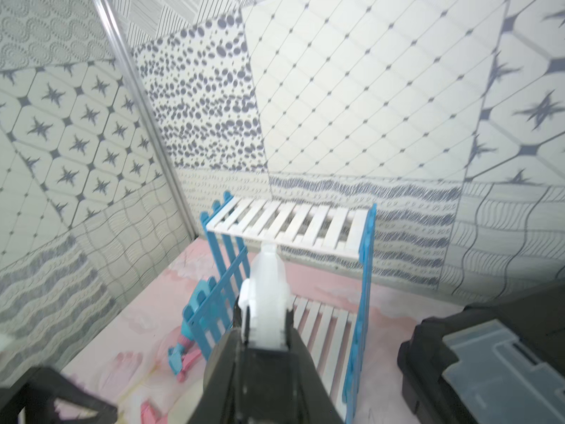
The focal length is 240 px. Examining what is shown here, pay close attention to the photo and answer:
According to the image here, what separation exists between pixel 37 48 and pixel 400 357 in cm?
89.9

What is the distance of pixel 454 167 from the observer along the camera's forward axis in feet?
1.521

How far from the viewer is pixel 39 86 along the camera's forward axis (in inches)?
18.60

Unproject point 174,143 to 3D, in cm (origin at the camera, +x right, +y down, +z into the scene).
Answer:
(-35.2, -20.7, 73.2)

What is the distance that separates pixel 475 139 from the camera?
0.431m

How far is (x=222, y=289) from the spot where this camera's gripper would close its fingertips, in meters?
0.488

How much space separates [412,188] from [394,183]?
35 mm

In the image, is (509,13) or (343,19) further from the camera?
(343,19)

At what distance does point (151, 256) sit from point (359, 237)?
0.722 m

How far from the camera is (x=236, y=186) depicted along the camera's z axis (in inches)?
28.05

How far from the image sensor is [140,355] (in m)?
0.541

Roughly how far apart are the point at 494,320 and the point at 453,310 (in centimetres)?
24.0

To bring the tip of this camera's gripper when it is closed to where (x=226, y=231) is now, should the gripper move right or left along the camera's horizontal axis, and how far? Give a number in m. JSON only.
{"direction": "left", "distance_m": 0.094}

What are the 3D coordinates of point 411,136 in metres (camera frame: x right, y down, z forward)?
(0.236, -0.132, 0.463)

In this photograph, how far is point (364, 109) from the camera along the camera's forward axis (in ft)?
1.543

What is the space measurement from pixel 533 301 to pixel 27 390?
1.911 ft

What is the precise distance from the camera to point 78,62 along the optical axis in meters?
0.535

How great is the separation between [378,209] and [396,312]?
219mm

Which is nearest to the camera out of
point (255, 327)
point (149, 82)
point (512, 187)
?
point (255, 327)

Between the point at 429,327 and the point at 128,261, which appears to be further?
the point at 128,261

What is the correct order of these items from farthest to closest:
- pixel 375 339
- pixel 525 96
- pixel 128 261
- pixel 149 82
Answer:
1. pixel 128 261
2. pixel 149 82
3. pixel 375 339
4. pixel 525 96

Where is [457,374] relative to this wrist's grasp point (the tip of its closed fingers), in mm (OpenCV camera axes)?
(208, 125, 201)

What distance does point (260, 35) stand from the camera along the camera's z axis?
1.547 ft

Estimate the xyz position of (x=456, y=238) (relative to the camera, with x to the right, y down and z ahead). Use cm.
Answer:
(35.7, 5.1, 53.1)

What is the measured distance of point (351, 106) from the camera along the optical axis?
1.556 feet

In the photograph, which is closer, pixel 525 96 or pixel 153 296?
pixel 525 96

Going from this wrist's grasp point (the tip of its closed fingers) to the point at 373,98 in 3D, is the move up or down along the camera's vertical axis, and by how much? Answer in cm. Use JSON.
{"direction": "up", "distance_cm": 24.6}
